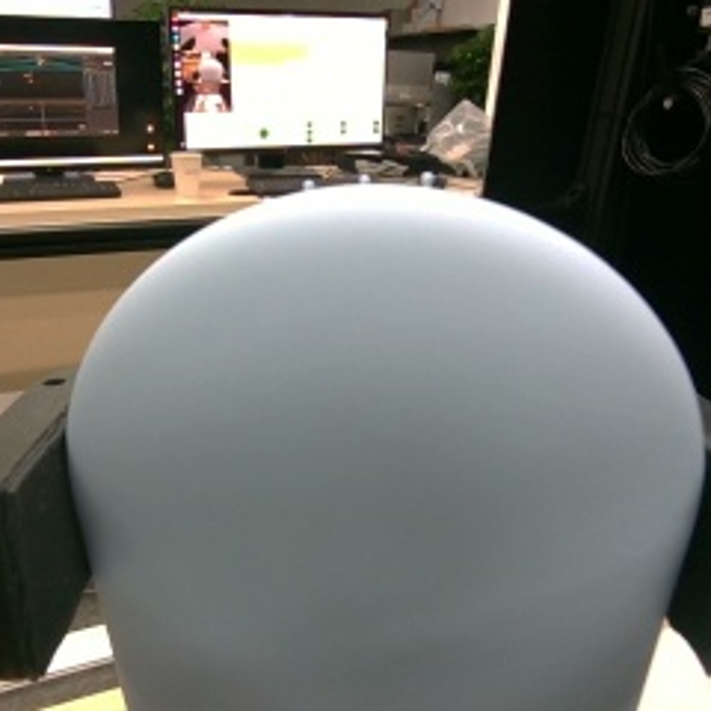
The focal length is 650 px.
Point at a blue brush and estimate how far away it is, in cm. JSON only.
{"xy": [386, 457], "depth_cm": 6.6}
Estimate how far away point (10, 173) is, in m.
1.638
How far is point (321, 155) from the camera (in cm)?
188.5
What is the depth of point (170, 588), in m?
0.073
